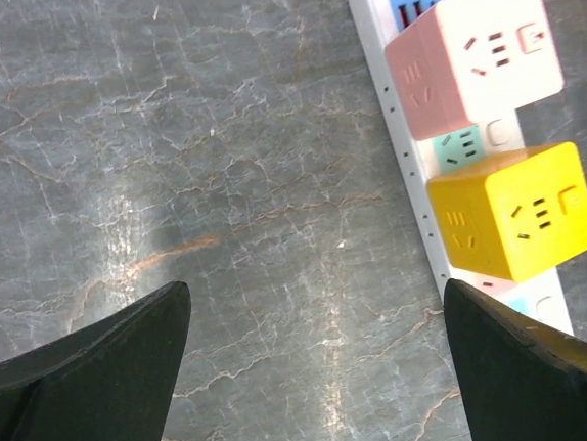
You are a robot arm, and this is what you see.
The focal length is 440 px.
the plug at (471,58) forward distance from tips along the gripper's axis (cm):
11.6
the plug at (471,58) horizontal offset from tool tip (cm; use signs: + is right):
7.4
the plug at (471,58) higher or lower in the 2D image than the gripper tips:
higher
